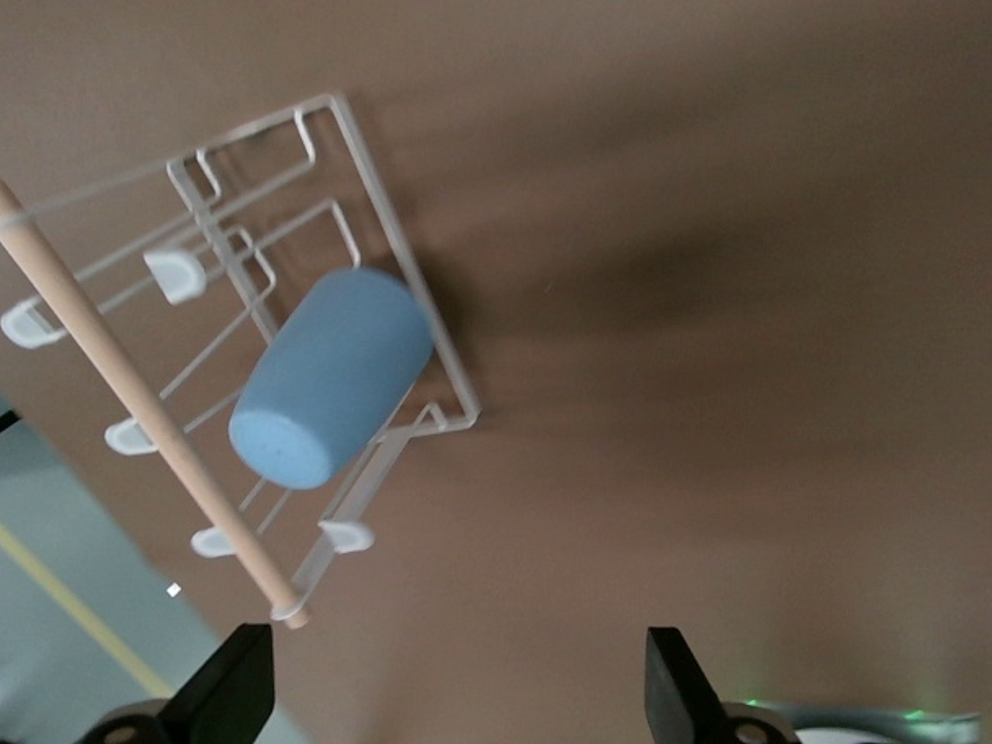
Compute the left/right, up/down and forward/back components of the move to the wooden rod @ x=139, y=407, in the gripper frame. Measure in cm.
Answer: 15.3 to the left, then 4.8 up, then 12.3 forward
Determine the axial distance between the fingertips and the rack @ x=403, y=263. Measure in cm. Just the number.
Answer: 24.9
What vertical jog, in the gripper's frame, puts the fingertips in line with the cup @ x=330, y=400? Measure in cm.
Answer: 4.9 up
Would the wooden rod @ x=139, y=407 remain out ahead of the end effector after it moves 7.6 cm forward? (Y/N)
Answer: Y
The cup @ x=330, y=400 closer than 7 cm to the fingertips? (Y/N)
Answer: N
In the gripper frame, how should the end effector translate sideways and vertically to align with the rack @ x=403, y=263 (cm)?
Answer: 5.3 to the left, then 12.7 up
